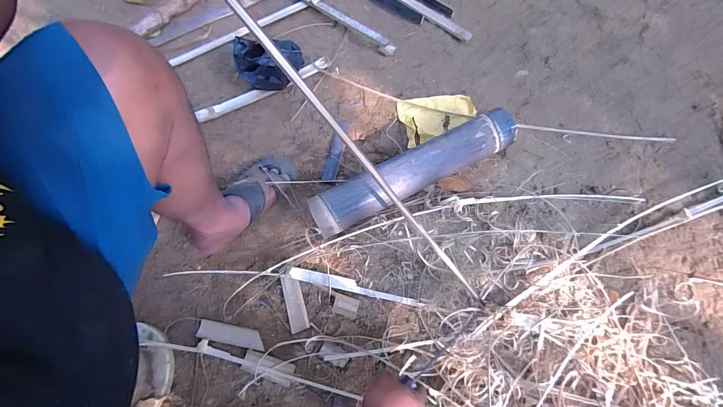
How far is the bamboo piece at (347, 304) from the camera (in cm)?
65.4
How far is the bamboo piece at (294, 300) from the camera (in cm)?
66.6
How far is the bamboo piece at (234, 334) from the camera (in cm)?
64.6
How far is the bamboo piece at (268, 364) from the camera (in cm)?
61.7
